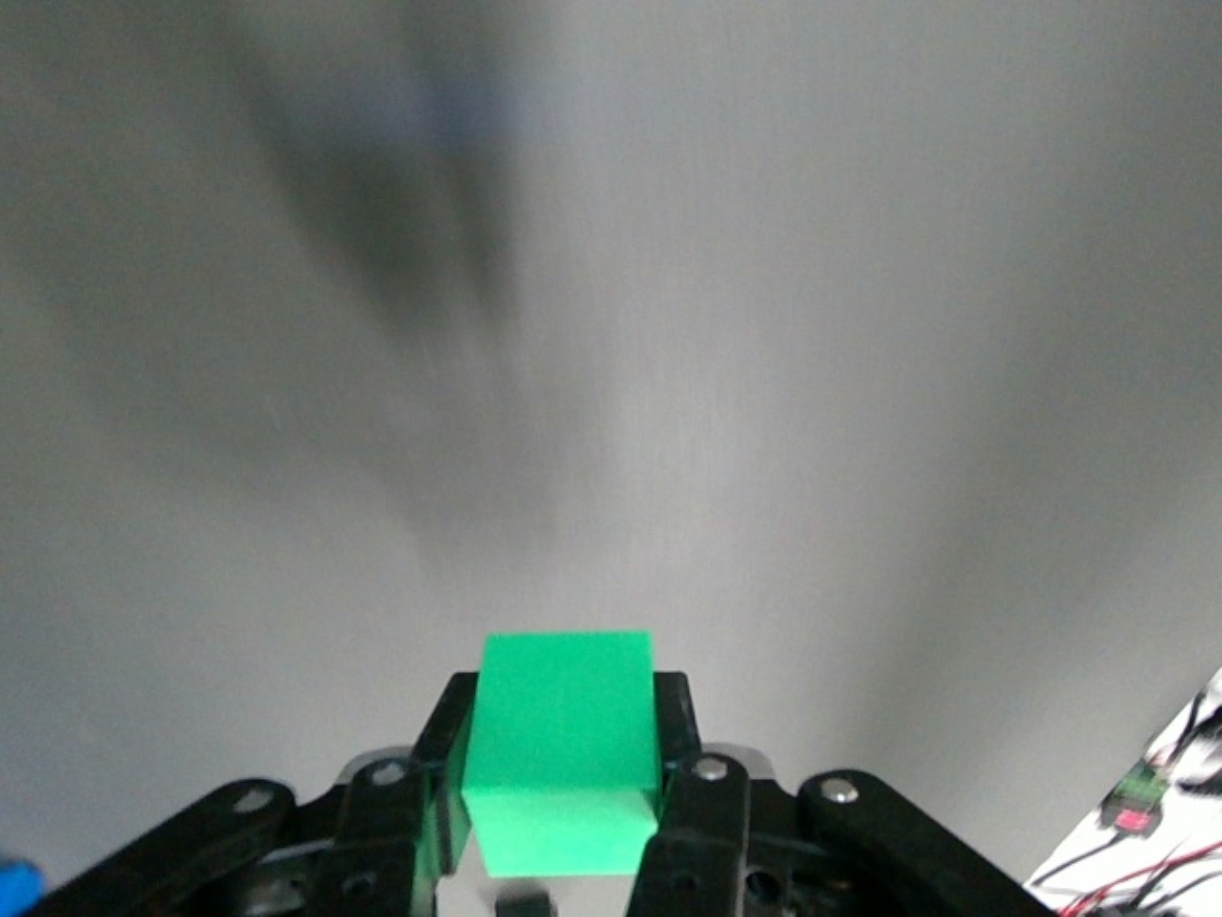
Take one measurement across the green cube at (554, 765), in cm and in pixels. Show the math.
Real span ≈ 4.6 cm
Edge pixels: (551, 634), (558, 876)
Span in the image = √((558 - 551)² + (876 - 634)²) = 242 px
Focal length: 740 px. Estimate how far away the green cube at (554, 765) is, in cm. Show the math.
Distance from the camera = focal length × real span / span in the image = 740 × 4.6 / 242 = 14.1 cm
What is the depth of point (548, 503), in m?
0.24
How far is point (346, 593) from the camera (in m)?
0.26
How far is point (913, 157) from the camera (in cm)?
18.3
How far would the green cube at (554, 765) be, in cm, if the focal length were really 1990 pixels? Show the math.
Distance from the camera = focal length × real span / span in the image = 1990 × 4.6 / 242 = 37.8 cm
